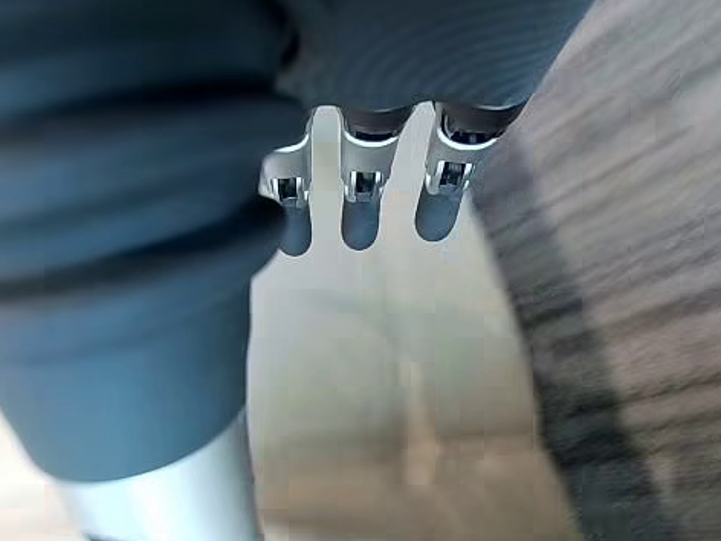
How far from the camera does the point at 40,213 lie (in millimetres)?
43

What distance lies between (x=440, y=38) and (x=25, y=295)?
6.5 cm

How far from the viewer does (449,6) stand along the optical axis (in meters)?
0.066

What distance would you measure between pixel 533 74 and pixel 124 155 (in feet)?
0.239

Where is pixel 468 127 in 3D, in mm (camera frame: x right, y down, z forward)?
(28, -38, 126)

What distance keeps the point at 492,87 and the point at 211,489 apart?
8.0 cm

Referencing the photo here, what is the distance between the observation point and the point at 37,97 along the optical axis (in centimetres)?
4.0

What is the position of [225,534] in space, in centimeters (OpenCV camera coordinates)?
(-2.1, 4.0, 6.8)

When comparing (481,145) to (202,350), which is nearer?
(202,350)

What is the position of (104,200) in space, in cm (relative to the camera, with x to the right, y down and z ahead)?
(-2.6, -0.7, 4.5)

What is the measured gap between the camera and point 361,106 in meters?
0.081

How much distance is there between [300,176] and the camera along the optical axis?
0.494 ft

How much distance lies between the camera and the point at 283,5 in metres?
0.054

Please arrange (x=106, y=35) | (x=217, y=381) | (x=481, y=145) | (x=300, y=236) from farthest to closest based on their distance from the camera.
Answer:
(x=300, y=236) > (x=481, y=145) > (x=217, y=381) > (x=106, y=35)

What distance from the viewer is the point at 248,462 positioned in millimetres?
73

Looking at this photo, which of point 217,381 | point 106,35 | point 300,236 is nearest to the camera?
point 106,35

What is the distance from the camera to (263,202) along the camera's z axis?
64mm

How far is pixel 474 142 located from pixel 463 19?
0.230 feet

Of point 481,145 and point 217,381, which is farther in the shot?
point 481,145

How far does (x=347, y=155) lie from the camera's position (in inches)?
6.14

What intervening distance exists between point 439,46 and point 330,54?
0.017 meters

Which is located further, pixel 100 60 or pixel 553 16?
pixel 553 16
